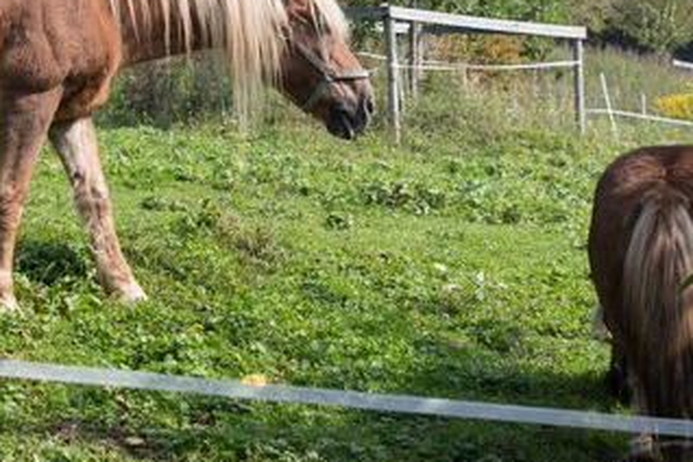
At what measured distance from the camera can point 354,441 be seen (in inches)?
230

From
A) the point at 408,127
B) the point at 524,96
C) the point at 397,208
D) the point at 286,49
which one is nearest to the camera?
the point at 286,49

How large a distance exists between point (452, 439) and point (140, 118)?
11.2 meters

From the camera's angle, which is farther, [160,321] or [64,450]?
[160,321]

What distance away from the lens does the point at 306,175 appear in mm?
12135

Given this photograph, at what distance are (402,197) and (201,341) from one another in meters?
5.14

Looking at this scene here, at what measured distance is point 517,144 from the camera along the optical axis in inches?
665

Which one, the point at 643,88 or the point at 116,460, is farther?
the point at 643,88

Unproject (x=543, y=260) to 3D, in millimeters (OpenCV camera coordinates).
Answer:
(1404, 209, 9795)

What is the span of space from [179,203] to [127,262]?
2409 mm

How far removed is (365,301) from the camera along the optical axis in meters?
7.91

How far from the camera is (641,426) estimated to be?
4.26 m

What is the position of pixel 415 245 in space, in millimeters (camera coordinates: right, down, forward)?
(495, 102, 9895)

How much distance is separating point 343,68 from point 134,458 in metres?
3.49

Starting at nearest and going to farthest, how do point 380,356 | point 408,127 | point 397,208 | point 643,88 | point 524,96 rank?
point 380,356 < point 397,208 < point 408,127 < point 524,96 < point 643,88

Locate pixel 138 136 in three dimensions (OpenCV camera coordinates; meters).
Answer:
(-2.14, -0.98, 13.99)

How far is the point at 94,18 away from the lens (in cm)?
734

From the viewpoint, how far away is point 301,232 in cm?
975

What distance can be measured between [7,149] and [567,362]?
124 inches

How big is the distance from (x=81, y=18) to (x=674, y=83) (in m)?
36.6

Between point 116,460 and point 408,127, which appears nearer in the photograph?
point 116,460

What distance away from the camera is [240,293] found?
25.1ft

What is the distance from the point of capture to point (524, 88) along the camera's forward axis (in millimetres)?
22169
